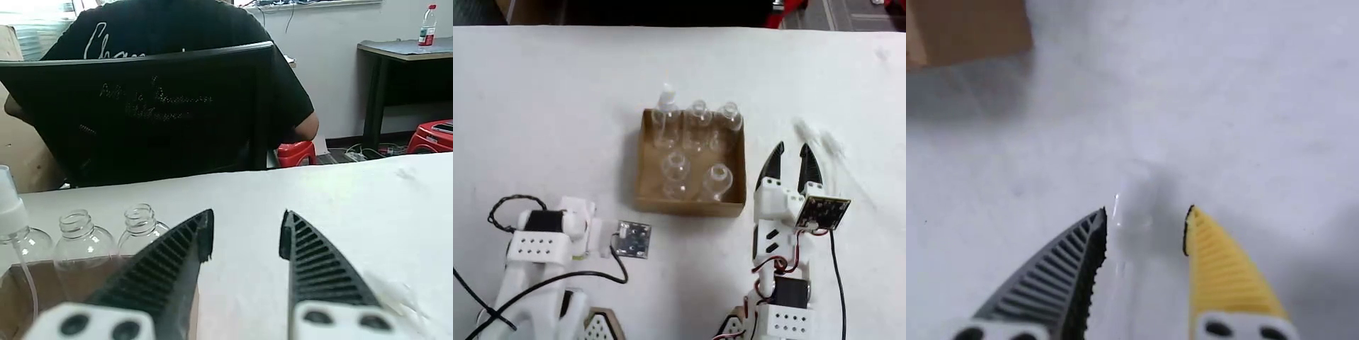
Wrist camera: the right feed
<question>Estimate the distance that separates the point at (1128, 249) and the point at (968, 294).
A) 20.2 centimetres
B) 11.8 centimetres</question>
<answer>B</answer>
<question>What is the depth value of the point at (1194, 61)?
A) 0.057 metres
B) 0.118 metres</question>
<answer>B</answer>
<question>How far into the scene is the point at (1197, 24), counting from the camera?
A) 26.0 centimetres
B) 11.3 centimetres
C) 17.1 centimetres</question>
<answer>B</answer>
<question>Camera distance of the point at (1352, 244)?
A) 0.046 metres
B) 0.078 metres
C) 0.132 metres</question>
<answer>C</answer>
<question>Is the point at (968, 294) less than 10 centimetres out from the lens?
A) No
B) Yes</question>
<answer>A</answer>
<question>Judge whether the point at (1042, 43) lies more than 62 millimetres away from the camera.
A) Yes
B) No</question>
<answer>A</answer>
